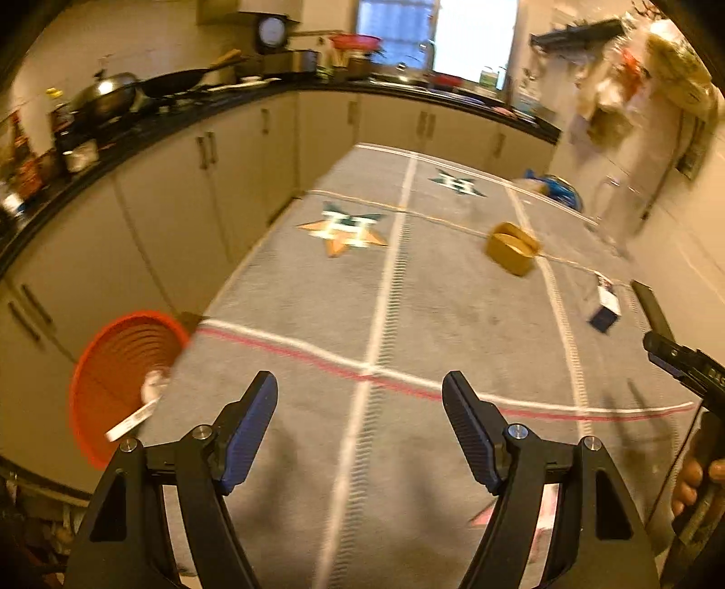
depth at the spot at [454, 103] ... 43 inches
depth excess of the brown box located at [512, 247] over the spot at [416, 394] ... 4 inches
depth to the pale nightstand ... no pale nightstand in view
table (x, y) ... [295, 295]
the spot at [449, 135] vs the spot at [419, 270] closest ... the spot at [419, 270]
